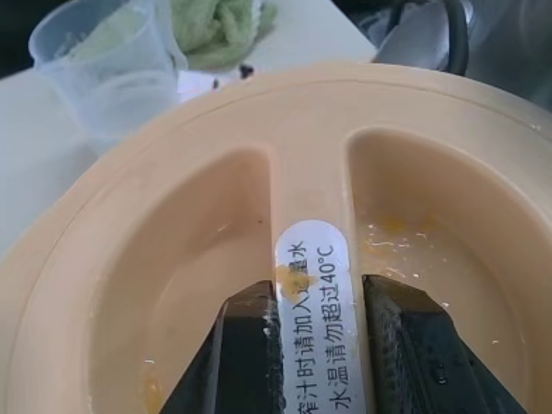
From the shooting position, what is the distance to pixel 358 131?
0.379 feet

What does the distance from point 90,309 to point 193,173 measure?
0.115ft

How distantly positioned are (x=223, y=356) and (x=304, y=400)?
15mm

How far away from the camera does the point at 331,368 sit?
0.080 m

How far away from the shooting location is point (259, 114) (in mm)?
122

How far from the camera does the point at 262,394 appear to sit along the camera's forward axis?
2.54 inches

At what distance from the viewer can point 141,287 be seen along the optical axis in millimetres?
120

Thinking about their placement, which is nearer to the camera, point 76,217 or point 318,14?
point 76,217

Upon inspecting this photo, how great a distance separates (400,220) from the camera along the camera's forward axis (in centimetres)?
12.5

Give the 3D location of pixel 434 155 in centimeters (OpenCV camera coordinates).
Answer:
(3.2, -1.0, 11.5)

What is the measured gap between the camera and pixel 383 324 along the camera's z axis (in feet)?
0.259

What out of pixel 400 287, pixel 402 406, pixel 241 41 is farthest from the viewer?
pixel 241 41

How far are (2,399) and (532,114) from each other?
0.118 meters

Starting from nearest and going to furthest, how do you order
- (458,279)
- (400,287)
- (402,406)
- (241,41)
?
(402,406) → (400,287) → (458,279) → (241,41)

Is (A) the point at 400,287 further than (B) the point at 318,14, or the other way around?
(B) the point at 318,14

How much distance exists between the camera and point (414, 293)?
86 millimetres

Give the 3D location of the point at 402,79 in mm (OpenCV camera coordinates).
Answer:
(28, -28, 127)

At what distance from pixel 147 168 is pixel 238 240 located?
27 mm

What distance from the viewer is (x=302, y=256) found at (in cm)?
9.3

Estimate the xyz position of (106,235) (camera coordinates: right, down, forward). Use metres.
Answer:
(-0.036, 0.006, 0.117)

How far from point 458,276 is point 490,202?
0.057ft

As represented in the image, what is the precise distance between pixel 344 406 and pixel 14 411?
0.061 metres
